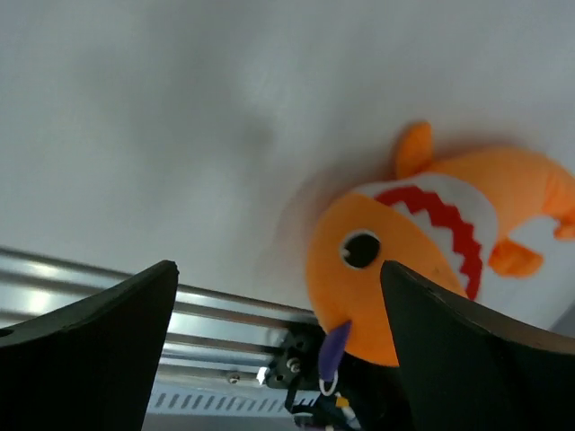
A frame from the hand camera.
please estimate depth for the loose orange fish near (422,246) approximately 20.2 centimeters
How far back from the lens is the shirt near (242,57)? not in view
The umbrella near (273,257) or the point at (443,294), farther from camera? no umbrella in view
